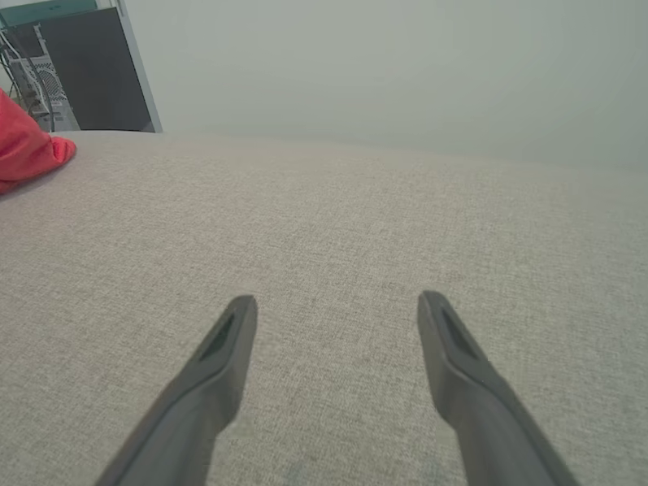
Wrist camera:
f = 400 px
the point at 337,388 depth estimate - 160 millimeters
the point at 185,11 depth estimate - 756 millimeters
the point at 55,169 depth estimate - 393 millimeters
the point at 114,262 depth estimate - 247 millimeters
